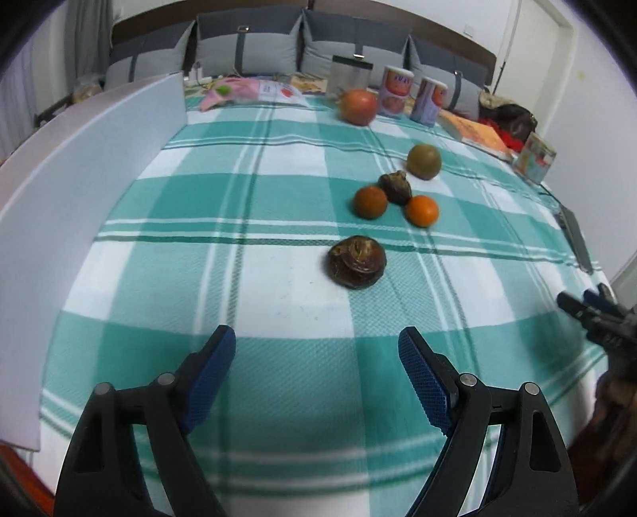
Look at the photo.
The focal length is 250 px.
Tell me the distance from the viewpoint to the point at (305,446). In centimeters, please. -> 10.6
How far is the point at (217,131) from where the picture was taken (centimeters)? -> 31.2
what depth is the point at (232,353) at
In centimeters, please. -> 10.9
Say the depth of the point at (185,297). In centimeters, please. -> 15.2
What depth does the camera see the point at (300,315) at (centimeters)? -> 15.6
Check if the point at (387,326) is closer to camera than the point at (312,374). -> no
